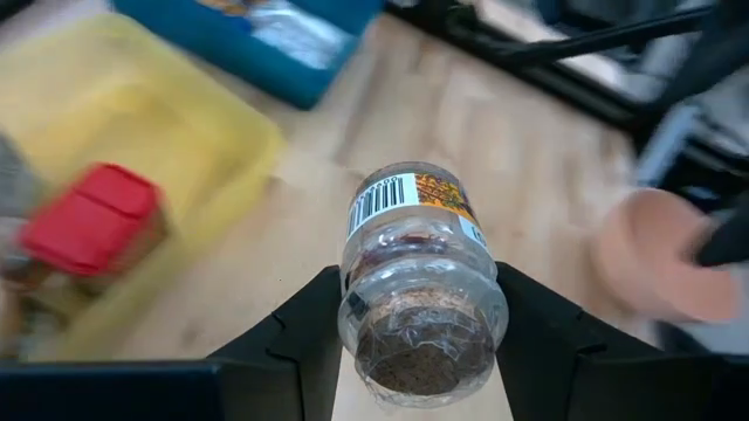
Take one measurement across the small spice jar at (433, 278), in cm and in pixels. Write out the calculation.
True size ≈ 3.7 cm
Endpoints: (338, 316), (491, 256)
Size in pixels = sqrt((491 - 338)^2 + (316 - 256)^2) = 164 px
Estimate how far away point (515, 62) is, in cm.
55.5
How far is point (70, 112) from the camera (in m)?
0.324
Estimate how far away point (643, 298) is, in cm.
37.3
